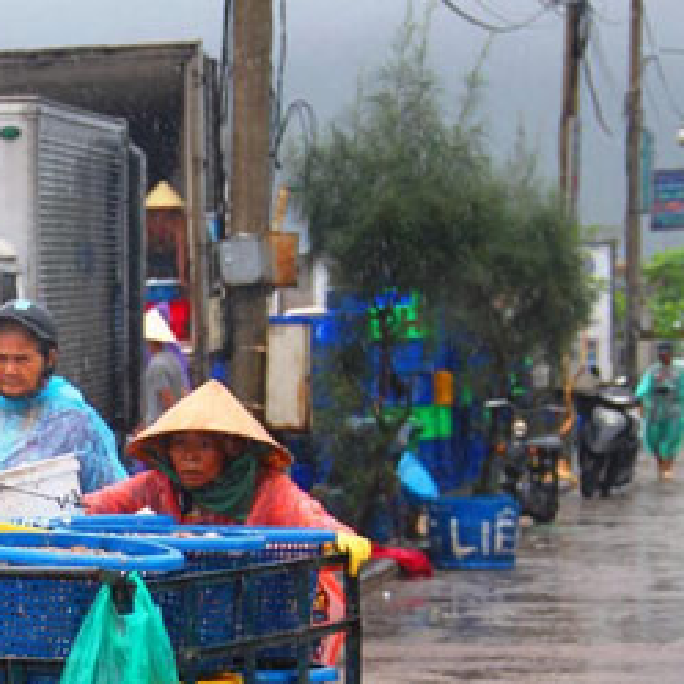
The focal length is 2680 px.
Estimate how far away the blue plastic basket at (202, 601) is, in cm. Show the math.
Edges: (206, 529), (206, 675)
Real span ~ 34.9 cm
Span in the image = 675 - 529 = 146 px
Distance = focal length * real span / span in the image = 2680 * 34.9 / 146 = 640.6 cm
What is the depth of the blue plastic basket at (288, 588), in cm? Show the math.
Edges: (314, 529), (315, 662)
Real span ~ 33.2 cm
Span in the image = sqrt((315 - 314)**2 + (662 - 529)**2) = 133 px
Distance = focal length * real span / span in the image = 2680 * 33.2 / 133 = 669.0 cm
